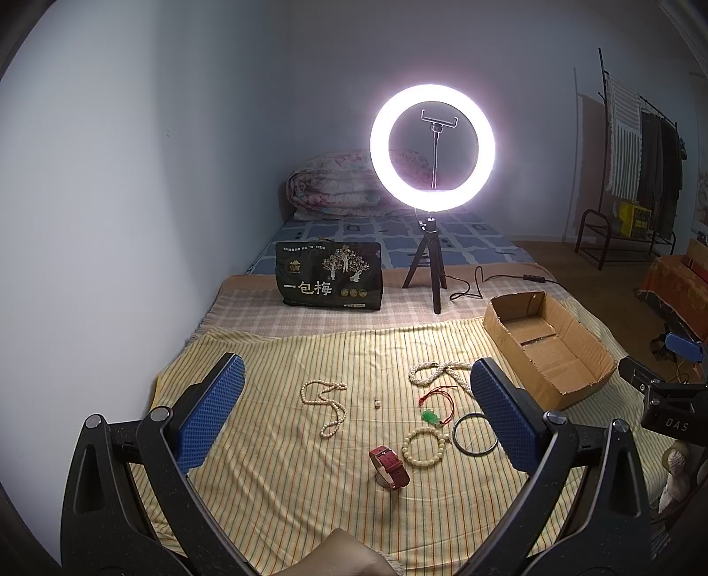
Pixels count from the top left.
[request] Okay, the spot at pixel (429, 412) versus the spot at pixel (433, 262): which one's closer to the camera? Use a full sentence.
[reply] Comparing how far the spot at pixel (429, 412) and the spot at pixel (433, 262) are from the camera, the nearer is the spot at pixel (429, 412).
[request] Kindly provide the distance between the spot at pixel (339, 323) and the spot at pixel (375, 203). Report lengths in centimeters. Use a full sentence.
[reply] The segment joining the spot at pixel (339, 323) and the spot at pixel (375, 203) has a length of 87.5 centimetres.
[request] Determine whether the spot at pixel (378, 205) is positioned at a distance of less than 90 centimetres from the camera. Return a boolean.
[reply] False
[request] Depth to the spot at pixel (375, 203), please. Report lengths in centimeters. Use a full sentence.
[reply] Along the camera's viewing axis, the spot at pixel (375, 203) is 129.1 centimetres out.
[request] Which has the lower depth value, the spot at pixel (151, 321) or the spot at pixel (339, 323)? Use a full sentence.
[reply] The spot at pixel (151, 321) and the spot at pixel (339, 323) differ in depth, and the closer of them is the spot at pixel (151, 321).
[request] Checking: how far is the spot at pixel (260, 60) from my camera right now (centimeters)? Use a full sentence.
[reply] Seen from the camera, the spot at pixel (260, 60) lies at a depth of 82.2 centimetres.
